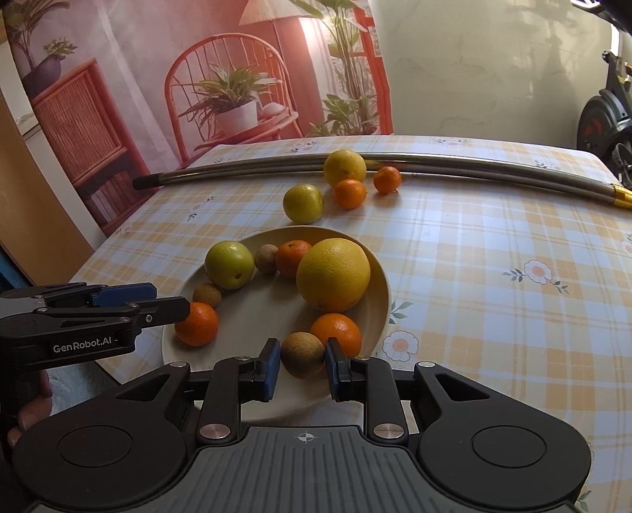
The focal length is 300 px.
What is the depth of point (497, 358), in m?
0.175
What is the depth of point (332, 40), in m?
0.816
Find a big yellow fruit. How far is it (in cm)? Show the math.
Position in the image: (334, 271)
Edge pixels: (318, 309), (348, 240)
Size in pixels = √((348 − 318)² + (309 − 240)²) = 75 px
True size ≈ 5.7 cm
Depth = focal length × true size ÷ size in pixels = 300 × 5.7 ÷ 75 = 22.8 cm
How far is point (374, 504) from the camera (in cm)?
3.7
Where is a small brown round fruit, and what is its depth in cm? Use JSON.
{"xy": [301, 349], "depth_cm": 13.0}
